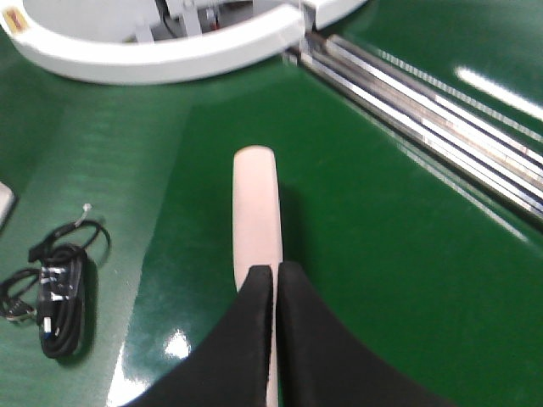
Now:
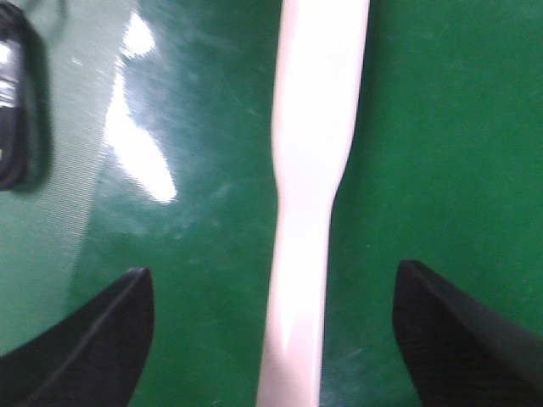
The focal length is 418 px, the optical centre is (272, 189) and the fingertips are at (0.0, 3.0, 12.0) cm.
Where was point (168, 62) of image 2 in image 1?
[173, 261]
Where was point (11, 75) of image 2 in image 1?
[72, 281]
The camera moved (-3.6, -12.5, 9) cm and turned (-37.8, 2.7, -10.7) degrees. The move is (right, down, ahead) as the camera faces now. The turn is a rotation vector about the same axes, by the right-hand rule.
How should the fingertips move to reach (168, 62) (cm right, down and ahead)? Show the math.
Same point in image 1: (173, 261)
Lens distortion: small
Corrected for the turn = (173, 261) rotated by (37.8, -2.7, 10.7) degrees = (152, -60)
Disparity in y = -60 - 62 = -122 px
Pixels from centre = -60 - 189 = -249 px
Depth = (focal length * move down - pixels from centre * move ahead) / disparity = (418 * (-12.5) - (-249) * 9) / (-122) = (-5225 - (-2241)) / (-122) = -2984 / (-122) = 24.5 cm
Right of the camera = (x - centre x) * depth / focal length = (168 - 272) * 24.5 / 418 = -6.1 cm
Down from the camera = (y - centre y) * depth / focal length = (62 - 189) * 24.5 / 418 = -7.4 cm
From the fingertips = (right, down, depth) - fingertips = (-6.1, -7.4, 24.5) - (0.0, 3.0, 12.0) = (-6.1, -10.4, 12.5) cm
Between the fingers? no
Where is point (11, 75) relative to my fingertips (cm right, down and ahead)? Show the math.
Same point in image 1: (72, 281)
Lens distortion: small
Corrected for the turn = (72, 281) rotated by (37.8, -2.7, 10.7) degrees = (35, -59)
Disparity in y = -59 - 75 = -134 px
Pixels from centre = -59 - 189 = -248 px
Depth = (focal length * move down - pixels from centre * move ahead) / disparity = (418 * (-12.5) - (-248) * 9) / (-134) = (-5225 - (-2232)) / (-134) = -2993 / (-134) = 22.3 cm
Right of the camera = (x - centre x) * depth / focal length = (11 - 272) * 22.3 / 418 = -13.9 cm
Down from the camera = (y - centre y) * depth / focal length = (75 - 189) * 22.3 / 418 = -6.1 cm
From the fingertips = (right, down, depth) - fingertips = (-13.9, -6.1, 22.3) - (0.0, 3.0, 12.0) = (-13.9, -9.1, 10.3) cm
Between the fingers? no
